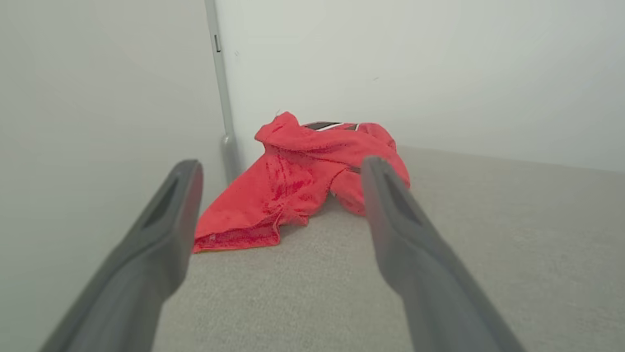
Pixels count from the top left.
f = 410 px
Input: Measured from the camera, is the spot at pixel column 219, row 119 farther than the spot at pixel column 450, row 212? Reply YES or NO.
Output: YES
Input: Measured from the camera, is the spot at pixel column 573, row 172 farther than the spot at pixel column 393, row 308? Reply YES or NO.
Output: YES
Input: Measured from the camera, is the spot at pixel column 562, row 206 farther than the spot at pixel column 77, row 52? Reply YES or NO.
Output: NO
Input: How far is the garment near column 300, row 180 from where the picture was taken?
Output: 43.0 centimeters
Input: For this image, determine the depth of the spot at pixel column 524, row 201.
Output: 40.0 centimeters
